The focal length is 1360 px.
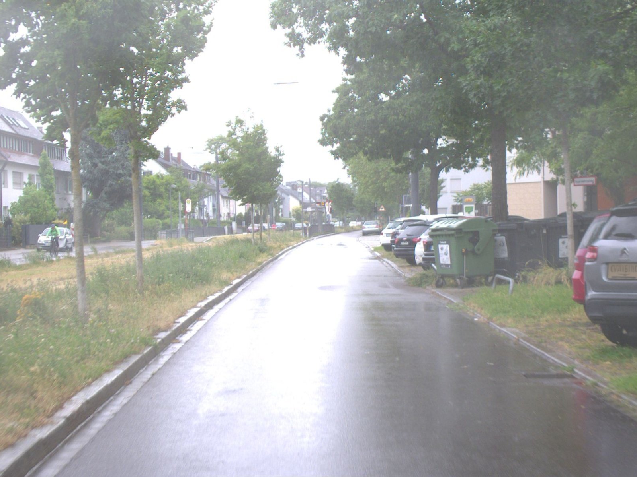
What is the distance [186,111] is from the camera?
2333cm

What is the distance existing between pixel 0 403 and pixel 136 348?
13.4ft

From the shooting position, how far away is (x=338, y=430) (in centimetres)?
984

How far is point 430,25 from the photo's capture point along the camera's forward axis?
2967 centimetres

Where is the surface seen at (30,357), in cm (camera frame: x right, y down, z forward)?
(-239, 98, 1129)

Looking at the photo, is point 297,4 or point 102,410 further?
point 297,4

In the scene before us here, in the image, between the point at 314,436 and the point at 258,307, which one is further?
the point at 258,307

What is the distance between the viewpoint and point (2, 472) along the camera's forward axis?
7734 mm

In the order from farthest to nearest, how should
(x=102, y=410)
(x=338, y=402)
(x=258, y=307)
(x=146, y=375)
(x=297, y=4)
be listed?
1. (x=297, y=4)
2. (x=258, y=307)
3. (x=146, y=375)
4. (x=338, y=402)
5. (x=102, y=410)

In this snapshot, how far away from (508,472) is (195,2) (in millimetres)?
16954

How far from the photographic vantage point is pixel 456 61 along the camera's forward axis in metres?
31.7

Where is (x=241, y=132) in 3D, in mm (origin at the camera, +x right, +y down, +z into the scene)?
(-3237, -4436, 57628)

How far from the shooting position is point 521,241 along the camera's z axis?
28705mm

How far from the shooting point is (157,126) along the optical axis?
907 inches

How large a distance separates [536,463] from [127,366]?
5.51m

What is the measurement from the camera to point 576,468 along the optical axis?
26.9ft

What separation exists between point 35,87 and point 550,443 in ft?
33.7

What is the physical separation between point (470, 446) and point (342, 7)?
20.8 m

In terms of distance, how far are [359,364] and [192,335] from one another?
13.5 ft

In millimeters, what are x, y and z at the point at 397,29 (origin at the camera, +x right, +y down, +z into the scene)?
(1612, -4241, 27882)

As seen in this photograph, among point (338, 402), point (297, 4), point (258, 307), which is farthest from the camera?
point (297, 4)

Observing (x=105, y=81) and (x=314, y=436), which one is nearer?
(x=314, y=436)

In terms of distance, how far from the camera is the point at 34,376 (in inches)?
462
